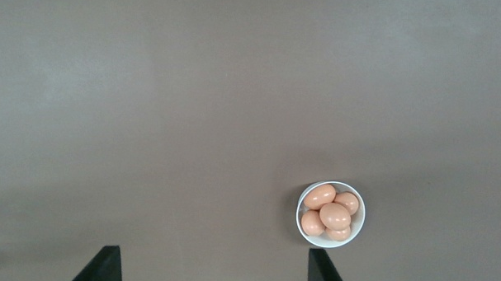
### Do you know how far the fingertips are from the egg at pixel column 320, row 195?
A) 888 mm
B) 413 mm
B)

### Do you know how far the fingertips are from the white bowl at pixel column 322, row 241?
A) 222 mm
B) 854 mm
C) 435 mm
C)

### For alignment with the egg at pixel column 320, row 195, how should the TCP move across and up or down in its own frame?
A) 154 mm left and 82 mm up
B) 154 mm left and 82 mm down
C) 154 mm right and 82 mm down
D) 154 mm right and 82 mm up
C)

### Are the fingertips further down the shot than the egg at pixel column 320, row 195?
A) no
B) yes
B)

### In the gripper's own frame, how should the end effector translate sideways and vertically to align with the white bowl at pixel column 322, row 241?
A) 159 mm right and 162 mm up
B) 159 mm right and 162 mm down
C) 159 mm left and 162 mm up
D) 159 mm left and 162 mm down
B)

